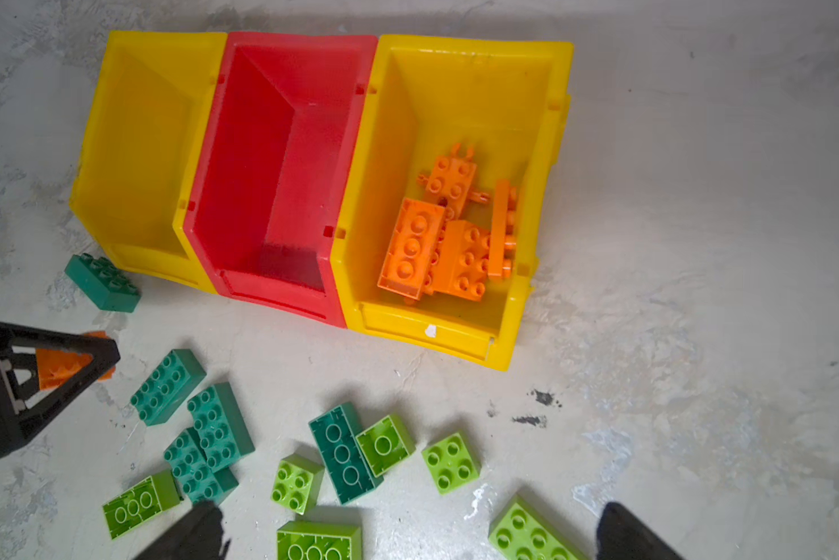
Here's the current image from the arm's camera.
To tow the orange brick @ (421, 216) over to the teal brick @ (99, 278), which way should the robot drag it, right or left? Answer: Left.
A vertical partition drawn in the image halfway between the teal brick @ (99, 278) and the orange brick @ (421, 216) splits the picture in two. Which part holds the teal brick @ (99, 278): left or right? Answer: Left.
